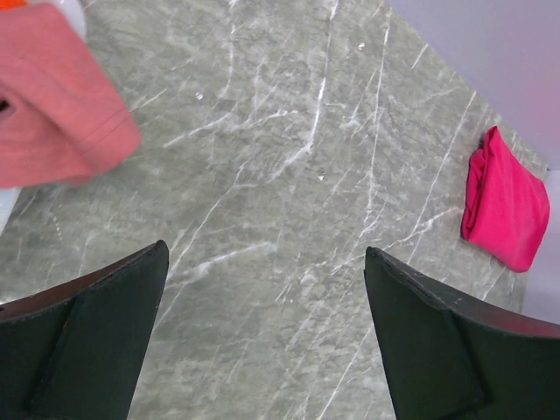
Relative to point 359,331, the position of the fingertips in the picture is higher.
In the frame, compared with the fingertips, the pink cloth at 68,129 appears higher.
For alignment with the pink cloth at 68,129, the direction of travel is left.
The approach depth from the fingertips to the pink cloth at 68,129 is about 0.072 m.
